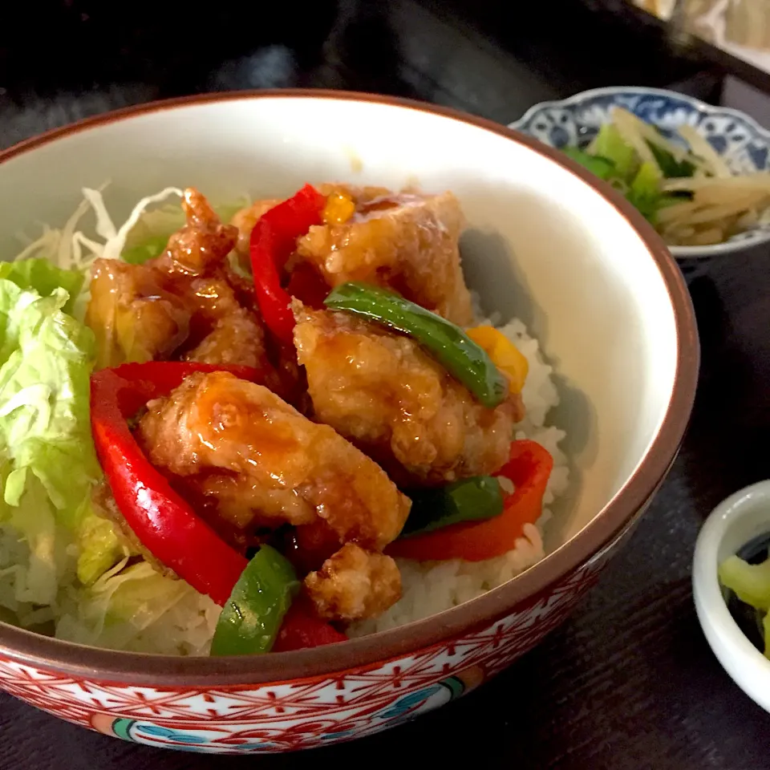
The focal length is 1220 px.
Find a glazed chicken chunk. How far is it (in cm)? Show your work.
Pixel: (282, 478)
Opposite edges: (172, 394), (398, 584)
Size in the image = sqrt((398 - 172)**2 + (584 - 394)**2) = 295 px
True size ~ 5.5 cm
Distance from the camera = focal length * true size / size in the image = 1220 * 5.5 / 295 = 22.7 cm
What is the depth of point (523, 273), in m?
0.306
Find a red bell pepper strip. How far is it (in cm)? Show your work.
Pixel: (158, 493)
Opposite edges: (100, 370), (283, 647)
Size in the image = sqrt((283 - 100)**2 + (647 - 370)**2) = 332 px
True size ~ 6.3 cm
Distance from the camera = focal length * true size / size in the image = 1220 * 6.3 / 332 = 23.2 cm
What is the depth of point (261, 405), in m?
0.228
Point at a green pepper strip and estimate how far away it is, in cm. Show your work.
Pixel: (427, 336)
Opposite edges: (342, 285), (507, 389)
Size in the image = sqrt((507 - 342)**2 + (389 - 285)**2) = 195 px
True size ~ 4.0 cm
Distance from the camera = focal length * true size / size in the image = 1220 * 4.0 / 195 = 25.0 cm
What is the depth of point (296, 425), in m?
0.227
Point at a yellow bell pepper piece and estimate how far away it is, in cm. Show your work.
Pixel: (502, 354)
Opposite edges: (477, 326), (524, 381)
Size in the image = sqrt((524 - 477)**2 + (381 - 326)**2) = 72 px
True size ~ 1.6 cm
Distance from the camera = focal length * true size / size in the image = 1220 * 1.6 / 72 = 27.1 cm
